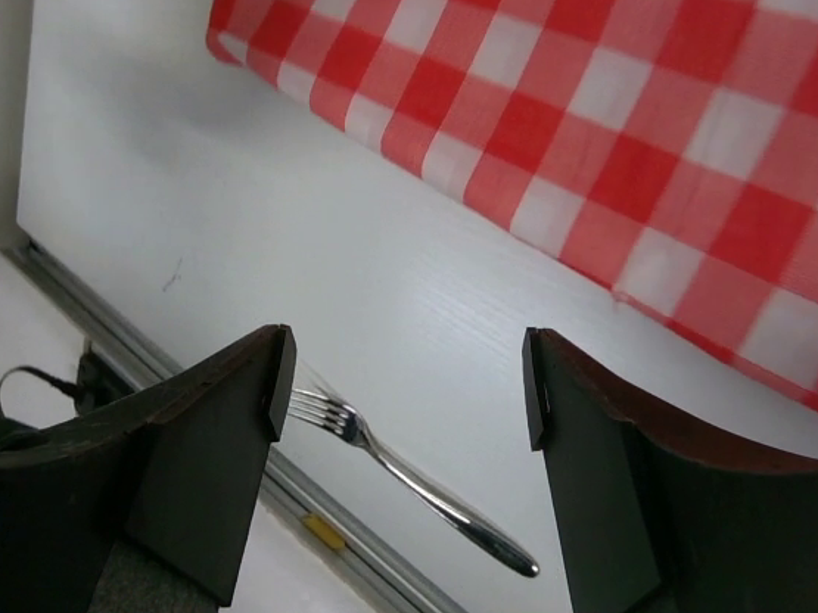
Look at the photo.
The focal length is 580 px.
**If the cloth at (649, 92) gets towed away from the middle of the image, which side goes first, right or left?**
right

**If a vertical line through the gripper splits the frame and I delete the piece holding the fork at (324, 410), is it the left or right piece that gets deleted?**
left

